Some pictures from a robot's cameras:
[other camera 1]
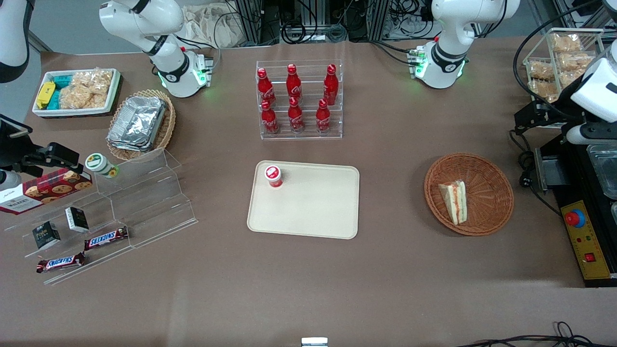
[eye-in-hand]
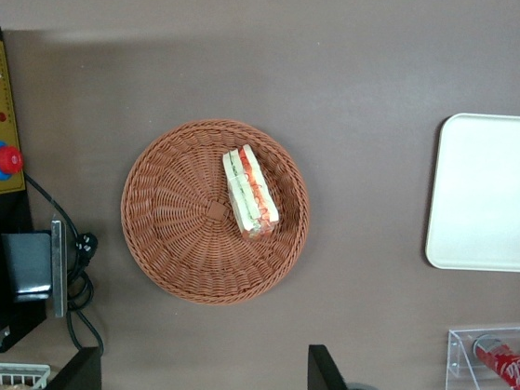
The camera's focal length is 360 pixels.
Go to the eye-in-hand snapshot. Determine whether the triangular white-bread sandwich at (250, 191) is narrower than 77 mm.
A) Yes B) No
A) Yes

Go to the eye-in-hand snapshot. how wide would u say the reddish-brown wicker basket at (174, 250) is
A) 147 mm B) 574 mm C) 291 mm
C) 291 mm

